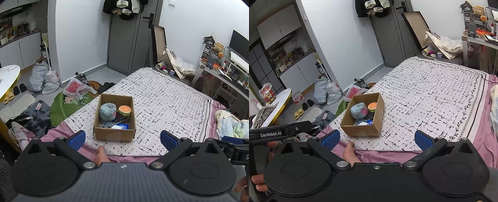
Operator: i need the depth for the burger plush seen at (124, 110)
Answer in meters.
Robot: 0.503 m
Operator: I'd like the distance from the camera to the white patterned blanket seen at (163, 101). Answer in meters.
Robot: 0.677 m
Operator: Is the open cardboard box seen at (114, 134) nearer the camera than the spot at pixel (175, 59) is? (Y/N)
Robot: Y
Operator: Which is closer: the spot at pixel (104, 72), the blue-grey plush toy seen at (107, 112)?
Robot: the blue-grey plush toy seen at (107, 112)
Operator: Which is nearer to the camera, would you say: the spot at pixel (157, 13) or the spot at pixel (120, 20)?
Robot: the spot at pixel (157, 13)
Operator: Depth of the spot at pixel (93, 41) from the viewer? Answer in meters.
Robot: 1.431 m
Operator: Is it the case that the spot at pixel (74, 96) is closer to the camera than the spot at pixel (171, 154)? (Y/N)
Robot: N
